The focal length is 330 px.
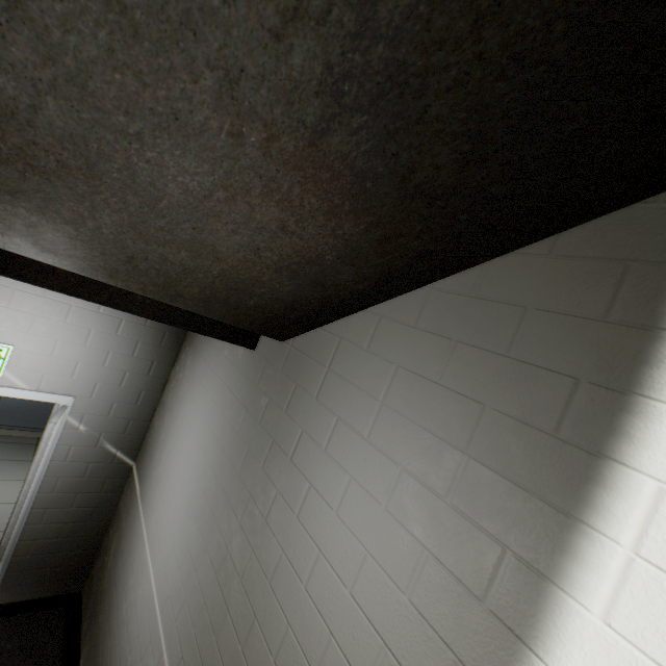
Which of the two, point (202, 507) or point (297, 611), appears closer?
point (297, 611)

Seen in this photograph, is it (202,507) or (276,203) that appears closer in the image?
(276,203)

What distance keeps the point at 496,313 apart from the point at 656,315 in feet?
1.26

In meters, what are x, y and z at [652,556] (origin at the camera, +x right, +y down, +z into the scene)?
(0.68, 0.47, 0.70)

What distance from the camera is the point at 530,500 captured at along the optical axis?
2.93ft

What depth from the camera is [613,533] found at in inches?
29.8

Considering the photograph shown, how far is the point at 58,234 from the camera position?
1172mm

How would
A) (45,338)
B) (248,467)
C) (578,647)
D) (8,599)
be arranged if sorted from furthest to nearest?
(8,599)
(45,338)
(248,467)
(578,647)

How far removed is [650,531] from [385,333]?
965 mm

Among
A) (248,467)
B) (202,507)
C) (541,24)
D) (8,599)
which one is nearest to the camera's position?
(541,24)

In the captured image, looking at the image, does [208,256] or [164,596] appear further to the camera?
[164,596]

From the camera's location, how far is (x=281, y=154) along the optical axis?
825 millimetres

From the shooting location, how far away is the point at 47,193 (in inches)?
38.9

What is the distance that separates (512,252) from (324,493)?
3.97ft

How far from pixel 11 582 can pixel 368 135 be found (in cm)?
495

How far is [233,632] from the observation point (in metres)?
1.62

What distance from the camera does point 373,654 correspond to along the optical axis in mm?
1083

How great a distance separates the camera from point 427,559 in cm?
104

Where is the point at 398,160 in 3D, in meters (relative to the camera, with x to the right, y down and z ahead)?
(0.16, -0.43, 0.83)

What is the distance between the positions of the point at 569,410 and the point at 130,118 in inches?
51.1

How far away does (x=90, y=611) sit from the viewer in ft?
10.7

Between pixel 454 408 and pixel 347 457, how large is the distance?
0.53 m

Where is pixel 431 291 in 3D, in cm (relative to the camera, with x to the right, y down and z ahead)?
(40, -17, 134)
